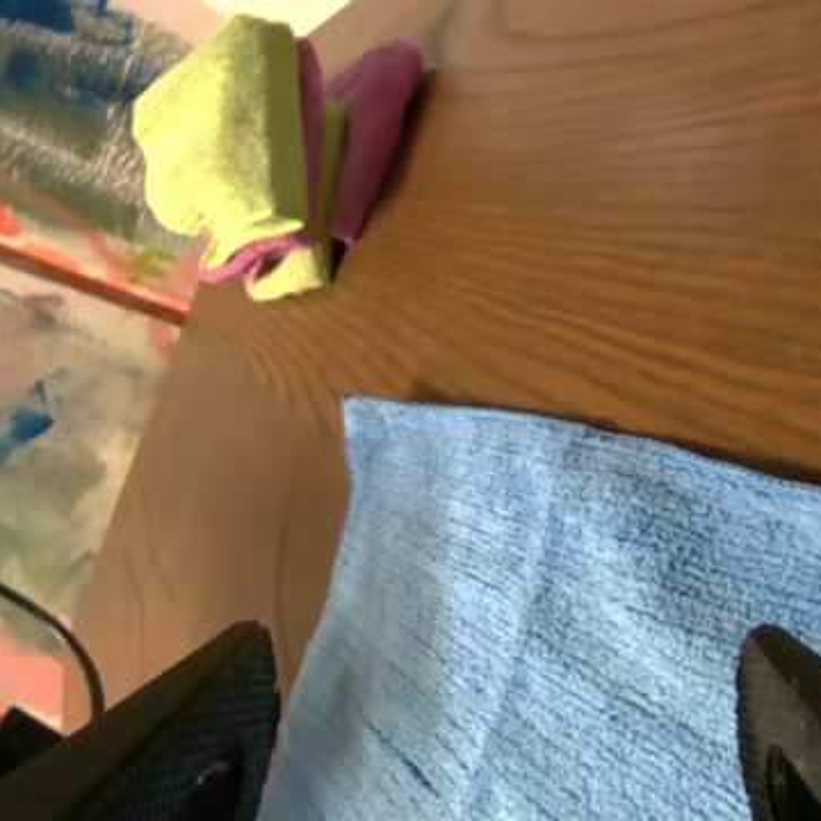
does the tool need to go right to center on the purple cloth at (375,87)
Nope.
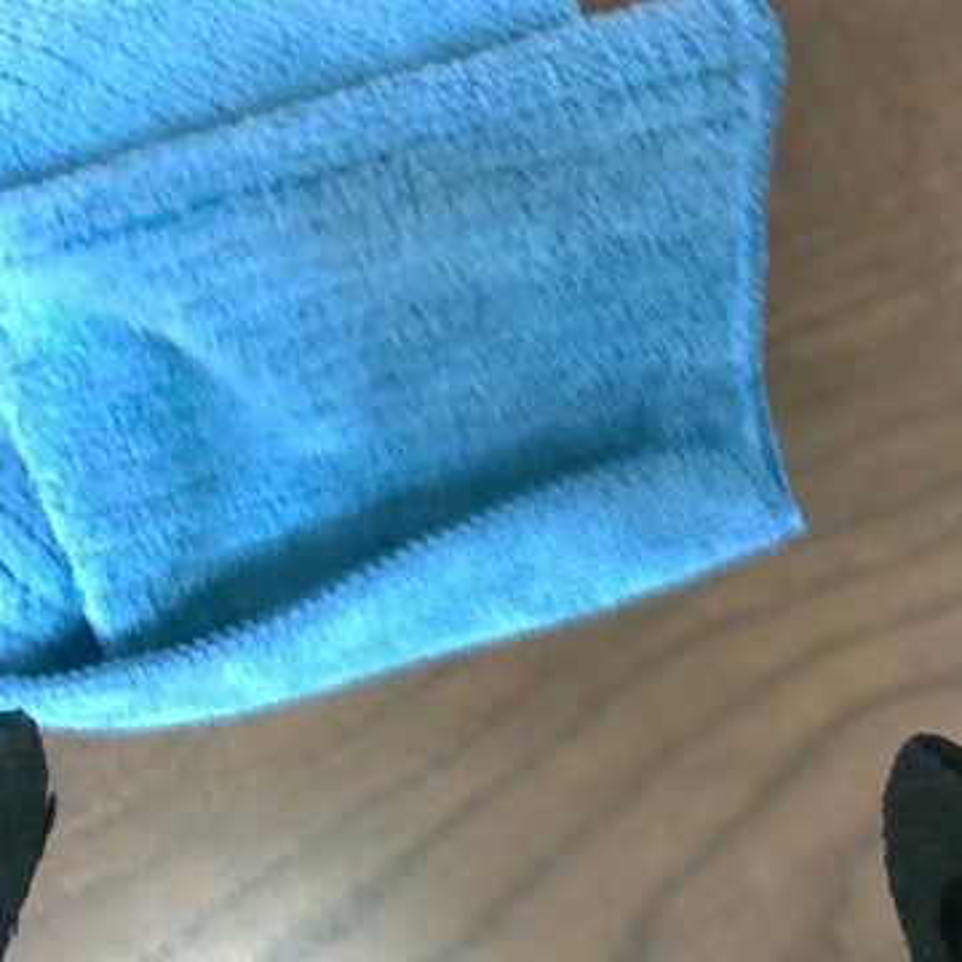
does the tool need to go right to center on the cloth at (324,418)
Nope.
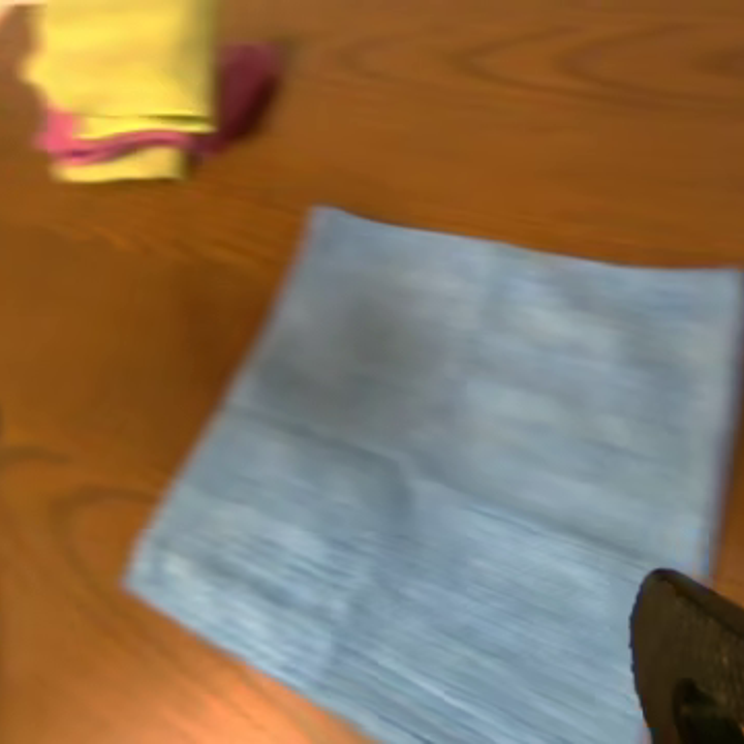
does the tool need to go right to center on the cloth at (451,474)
Yep.
